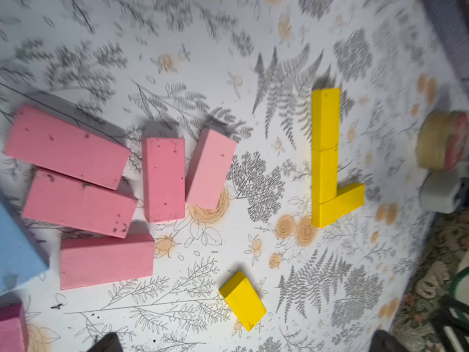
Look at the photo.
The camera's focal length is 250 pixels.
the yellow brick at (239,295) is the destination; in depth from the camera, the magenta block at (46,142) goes farther
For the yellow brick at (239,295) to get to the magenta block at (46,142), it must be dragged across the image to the left.
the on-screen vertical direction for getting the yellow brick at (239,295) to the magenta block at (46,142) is up
